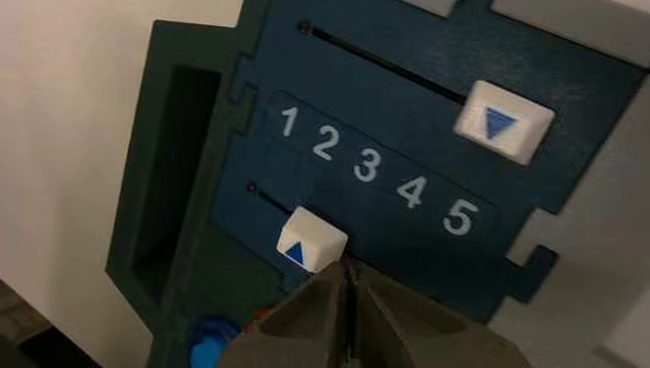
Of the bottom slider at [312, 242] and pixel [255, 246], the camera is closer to the bottom slider at [312, 242].
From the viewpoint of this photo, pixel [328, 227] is 0.145 meters away.
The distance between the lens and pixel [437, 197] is 0.132 meters.
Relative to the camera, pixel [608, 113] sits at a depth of 0.109 meters.
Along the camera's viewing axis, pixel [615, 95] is 0.108 meters out.
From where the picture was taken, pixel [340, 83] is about 0.141 meters away.
